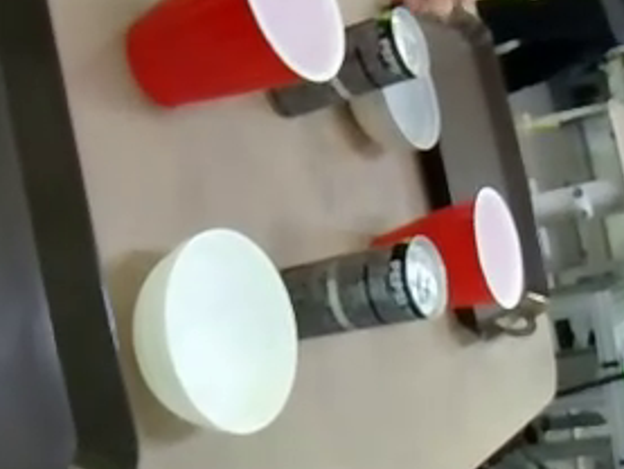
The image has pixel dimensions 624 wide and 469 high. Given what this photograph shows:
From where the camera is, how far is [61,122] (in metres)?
0.399

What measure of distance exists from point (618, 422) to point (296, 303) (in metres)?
2.352

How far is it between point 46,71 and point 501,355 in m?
0.749

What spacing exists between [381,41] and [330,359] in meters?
0.250

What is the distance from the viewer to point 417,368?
0.789 metres

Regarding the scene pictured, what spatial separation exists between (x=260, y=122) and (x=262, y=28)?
0.195 m

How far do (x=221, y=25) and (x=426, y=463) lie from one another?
497 mm

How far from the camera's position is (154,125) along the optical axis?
51.4cm

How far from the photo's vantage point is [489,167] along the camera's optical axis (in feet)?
3.230

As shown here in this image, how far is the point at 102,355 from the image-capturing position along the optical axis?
1.300 ft

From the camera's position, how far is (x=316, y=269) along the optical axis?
1.773 feet

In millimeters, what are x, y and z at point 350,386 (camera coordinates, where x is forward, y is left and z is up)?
(666, -33, -124)

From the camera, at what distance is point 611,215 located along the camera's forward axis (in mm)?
2948

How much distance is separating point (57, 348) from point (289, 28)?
8.40 inches

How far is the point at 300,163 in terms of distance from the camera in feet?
2.162

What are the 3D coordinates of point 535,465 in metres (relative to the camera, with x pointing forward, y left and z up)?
(2.733, -0.802, -0.786)

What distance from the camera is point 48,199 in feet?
1.317

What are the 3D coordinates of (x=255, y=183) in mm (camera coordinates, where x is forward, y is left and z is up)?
(596, 40, 37)
